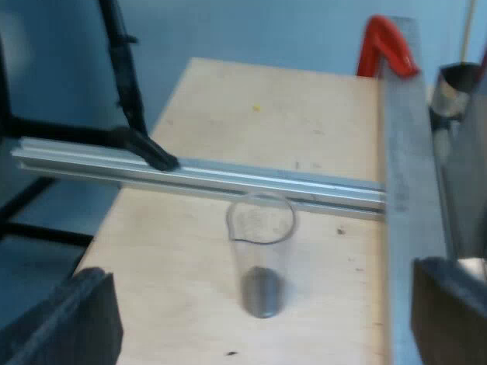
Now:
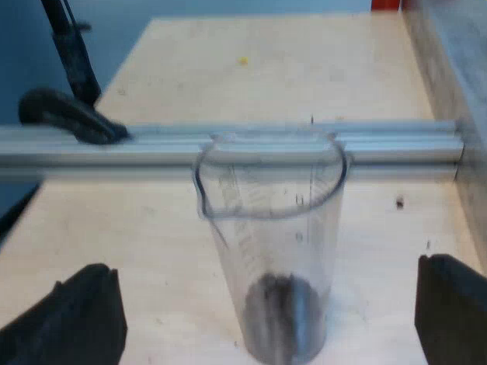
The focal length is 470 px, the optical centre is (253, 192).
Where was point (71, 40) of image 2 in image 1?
[123, 53]
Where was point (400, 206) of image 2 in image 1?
[340, 233]
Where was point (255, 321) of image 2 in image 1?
[248, 291]
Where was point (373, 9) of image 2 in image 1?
[356, 74]
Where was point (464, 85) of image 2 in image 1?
[390, 163]
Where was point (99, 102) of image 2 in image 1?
[154, 129]
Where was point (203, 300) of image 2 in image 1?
[218, 275]
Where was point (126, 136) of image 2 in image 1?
[178, 165]
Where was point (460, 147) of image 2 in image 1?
[382, 201]
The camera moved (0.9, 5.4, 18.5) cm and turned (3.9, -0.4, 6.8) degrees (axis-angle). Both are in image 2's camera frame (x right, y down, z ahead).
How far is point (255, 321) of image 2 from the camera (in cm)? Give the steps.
In image 1: (248, 291)
Lens distortion: small
Without the rotation = (248, 291) rotated by (-3.9, 0.4, -6.8) degrees = (265, 325)
Disparity in x = 265 - 255 = 10 px
Pixels from centre = 265 - 253 = 12 px
Depth = (focal length * move right - pixels from centre * move ahead) / disparity = (470 * 0.9 - 12 * 18.5) / 10 = (423 - 222) / 10 = 201 / 10 = 20.1 cm
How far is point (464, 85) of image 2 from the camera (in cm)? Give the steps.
In image 1: (390, 163)
Lens distortion: small
Without the rotation = (390, 163) rotated by (-3.9, 0.4, -6.8) degrees = (391, 179)
Disparity in y = 179 - 85 = 94 px
Pixels from centre = 179 - 192 = -13 px
Depth = (focal length * move down - pixels from centre * move ahead) / disparity = (470 * 5.4 - (-13) * 18.5) / 94 = (2538 - (-240.5)) / 94 = 2778.5 / 94 = 29.6 cm
